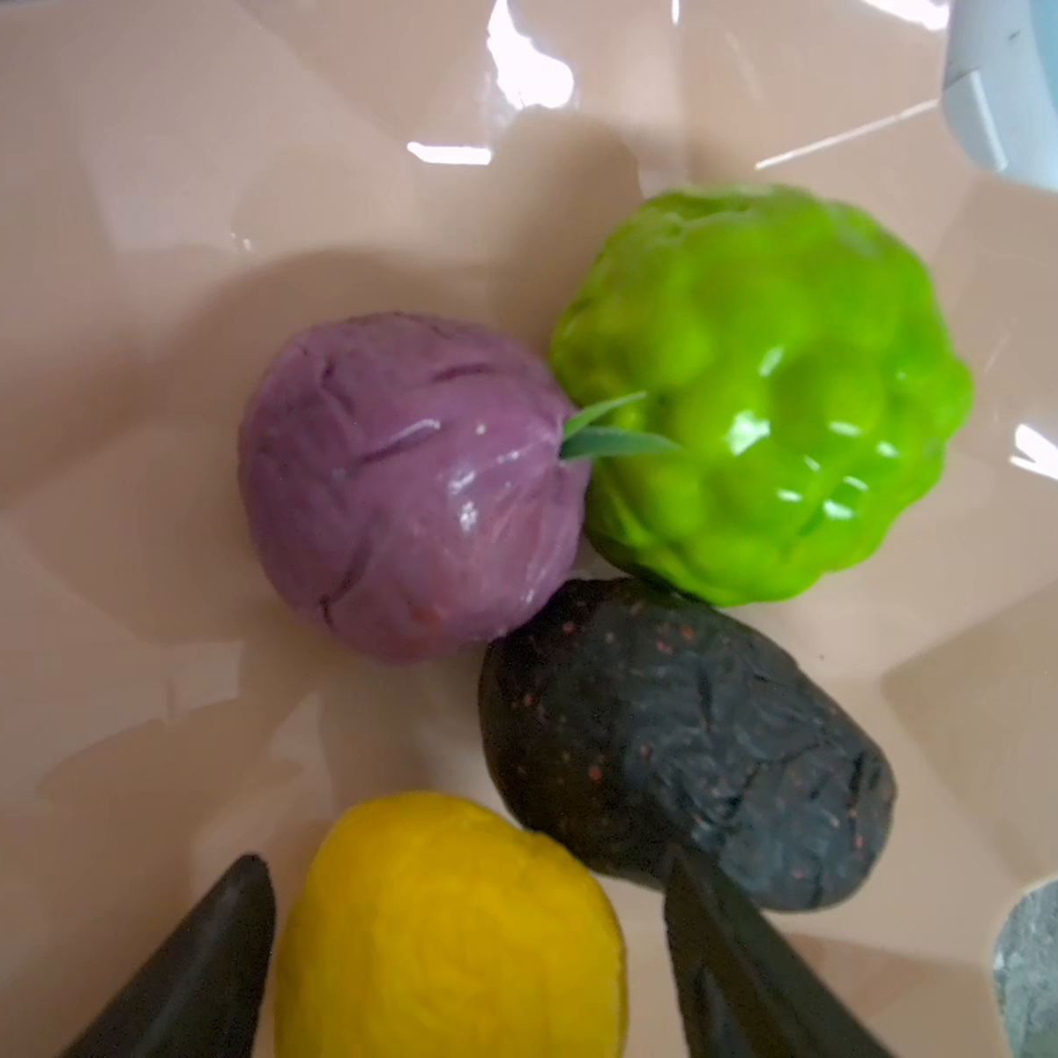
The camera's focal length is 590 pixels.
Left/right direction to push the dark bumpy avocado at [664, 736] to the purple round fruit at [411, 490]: left.
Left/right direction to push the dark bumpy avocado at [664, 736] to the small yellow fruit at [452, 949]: left.
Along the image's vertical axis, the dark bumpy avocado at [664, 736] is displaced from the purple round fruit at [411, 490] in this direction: down.
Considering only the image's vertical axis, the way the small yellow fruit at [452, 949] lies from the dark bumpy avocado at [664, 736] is down.
